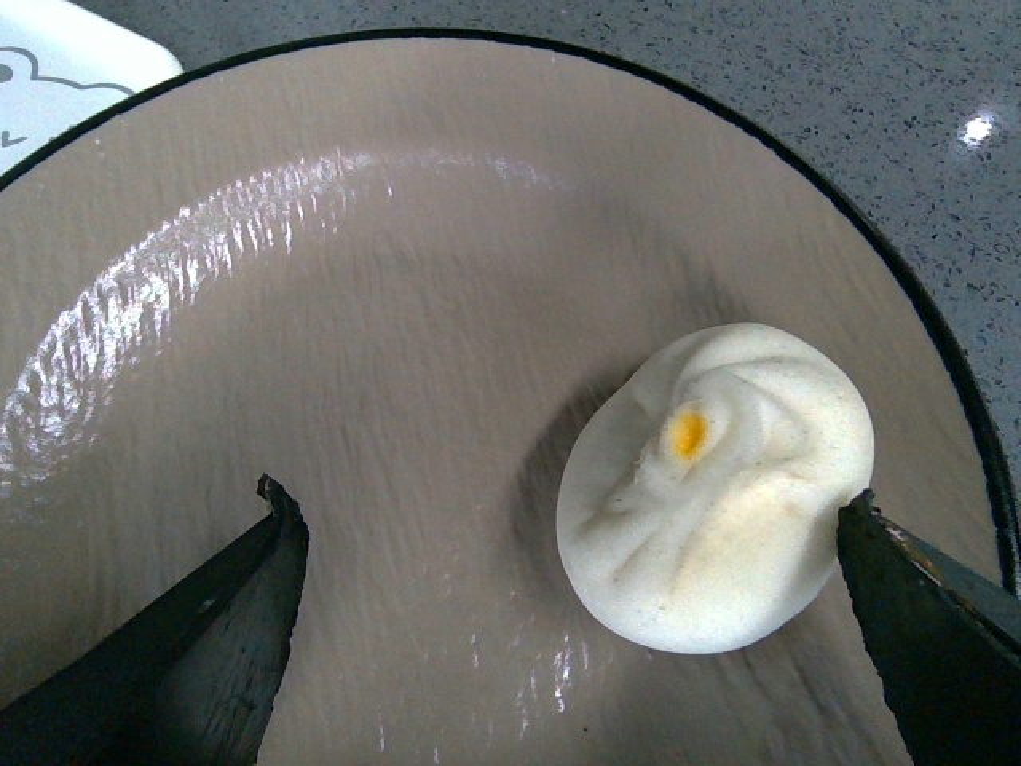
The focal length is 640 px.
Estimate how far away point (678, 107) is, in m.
0.144
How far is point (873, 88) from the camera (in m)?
0.218
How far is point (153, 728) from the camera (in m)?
0.063
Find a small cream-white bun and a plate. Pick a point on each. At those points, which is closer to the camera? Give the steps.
Small cream-white bun: pixel (710, 477), depth ≈ 9.7 cm
Plate: pixel (362, 267), depth ≈ 15.6 cm
Compare the depths: 9.7 < 15.6
Closer: small cream-white bun
